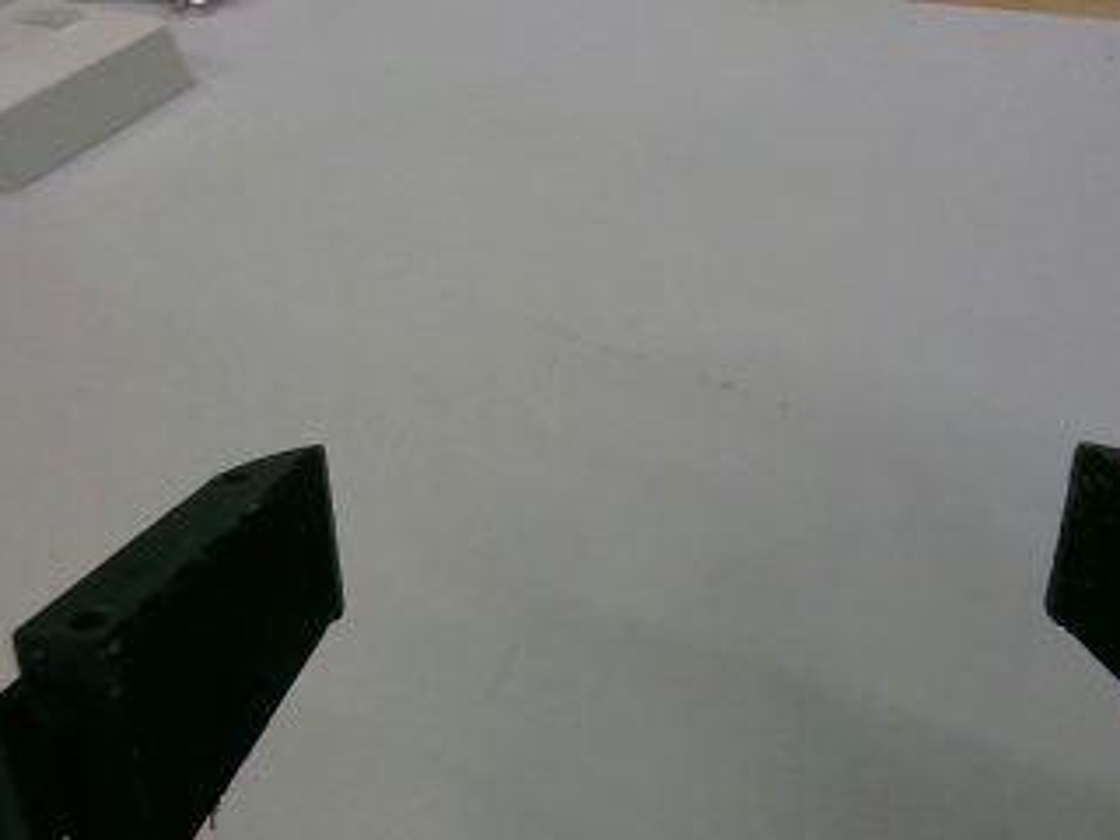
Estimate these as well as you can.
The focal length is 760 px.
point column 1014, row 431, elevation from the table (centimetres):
0
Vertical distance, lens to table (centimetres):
13
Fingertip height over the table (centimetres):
4
